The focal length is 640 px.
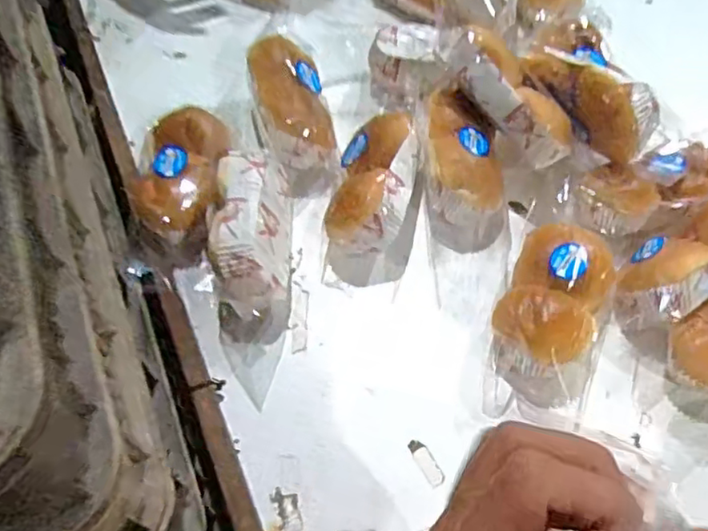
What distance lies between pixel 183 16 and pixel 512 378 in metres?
0.583

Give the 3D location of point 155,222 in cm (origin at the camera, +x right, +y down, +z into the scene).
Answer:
(-16.1, -3.4, 54.1)

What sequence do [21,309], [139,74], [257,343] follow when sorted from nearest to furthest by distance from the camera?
[21,309]
[257,343]
[139,74]

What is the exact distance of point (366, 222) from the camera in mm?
520

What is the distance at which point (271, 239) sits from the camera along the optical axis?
518 millimetres

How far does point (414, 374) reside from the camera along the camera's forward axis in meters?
0.500

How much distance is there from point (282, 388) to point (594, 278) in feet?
0.860

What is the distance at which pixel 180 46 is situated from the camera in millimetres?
749

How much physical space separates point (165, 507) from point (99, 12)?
2.002ft

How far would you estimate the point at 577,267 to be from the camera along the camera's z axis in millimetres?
490

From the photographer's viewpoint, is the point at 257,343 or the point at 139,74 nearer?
the point at 257,343

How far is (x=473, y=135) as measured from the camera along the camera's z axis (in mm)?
562

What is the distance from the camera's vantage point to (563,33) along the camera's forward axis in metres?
0.657

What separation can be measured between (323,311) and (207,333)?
0.314 ft

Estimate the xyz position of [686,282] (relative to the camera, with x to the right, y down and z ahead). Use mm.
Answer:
(251, 13, 461)

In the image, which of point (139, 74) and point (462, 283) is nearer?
point (462, 283)

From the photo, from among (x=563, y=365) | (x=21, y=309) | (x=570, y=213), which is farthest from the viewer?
(x=570, y=213)

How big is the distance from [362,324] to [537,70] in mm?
279

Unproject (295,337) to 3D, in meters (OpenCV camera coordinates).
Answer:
(-0.047, 0.060, 0.524)

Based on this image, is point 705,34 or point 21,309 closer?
point 21,309

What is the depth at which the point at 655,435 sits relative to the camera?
1.500ft

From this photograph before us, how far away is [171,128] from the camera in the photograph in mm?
610

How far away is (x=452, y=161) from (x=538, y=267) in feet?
0.415
